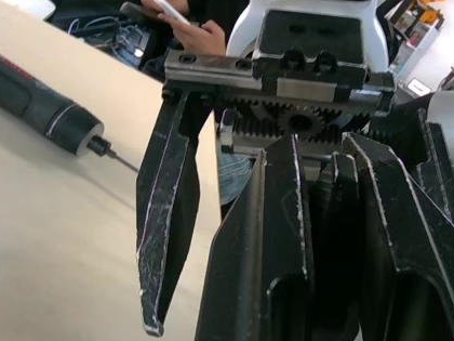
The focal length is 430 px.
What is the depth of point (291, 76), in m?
0.132
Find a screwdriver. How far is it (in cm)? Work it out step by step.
Position in the image: (62, 120)
Edge pixels: (23, 121), (46, 85)
Apparent size = sqrt((46 - 23)^2 + (121 - 85)^2) = 43 px
Actual size ≈ 3.6 cm
Depth = focal length * actual size / apparent size = 430 * 3.6 / 43 = 36.0 cm
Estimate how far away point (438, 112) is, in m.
0.336
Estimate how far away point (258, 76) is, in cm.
13.5
